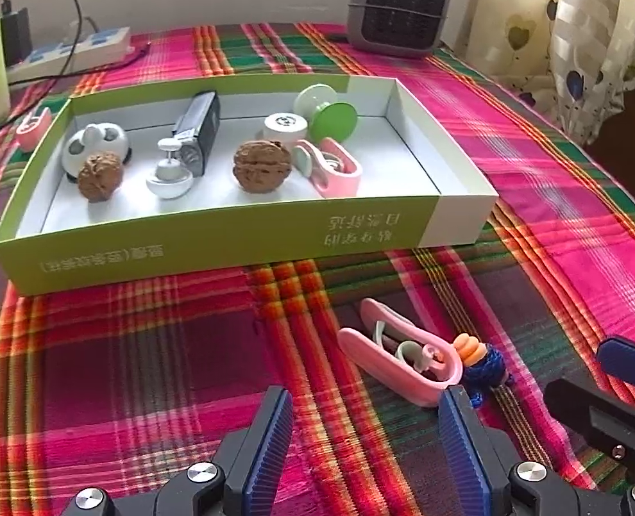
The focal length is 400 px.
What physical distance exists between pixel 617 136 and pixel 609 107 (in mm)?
94

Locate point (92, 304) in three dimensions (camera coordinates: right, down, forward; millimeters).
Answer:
(-102, 18, 156)

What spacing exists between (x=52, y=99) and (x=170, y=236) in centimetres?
29.1

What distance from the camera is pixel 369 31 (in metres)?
0.412

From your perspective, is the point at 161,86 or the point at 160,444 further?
the point at 161,86

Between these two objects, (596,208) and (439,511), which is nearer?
(439,511)

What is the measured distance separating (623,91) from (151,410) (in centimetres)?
108.5

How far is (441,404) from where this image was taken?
0.105m

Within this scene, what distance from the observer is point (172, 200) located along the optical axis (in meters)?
0.205

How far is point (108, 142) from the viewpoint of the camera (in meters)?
0.211

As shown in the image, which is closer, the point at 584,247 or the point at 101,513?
the point at 101,513

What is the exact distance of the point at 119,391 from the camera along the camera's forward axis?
132mm

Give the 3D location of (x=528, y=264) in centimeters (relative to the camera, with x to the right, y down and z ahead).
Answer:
(11.9, 0.2, 20.2)

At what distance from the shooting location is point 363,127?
0.282 metres

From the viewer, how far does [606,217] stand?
256 mm

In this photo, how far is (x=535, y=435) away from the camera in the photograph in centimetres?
13.3

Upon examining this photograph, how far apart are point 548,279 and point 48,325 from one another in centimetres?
25.7

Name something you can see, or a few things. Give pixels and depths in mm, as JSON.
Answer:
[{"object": "green lid", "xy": [333, 116], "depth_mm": 238}, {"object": "grey heater", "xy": [401, 4], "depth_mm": 389}, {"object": "power strip", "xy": [82, 54], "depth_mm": 344}, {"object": "pink clip", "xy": [397, 357], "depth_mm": 142}]
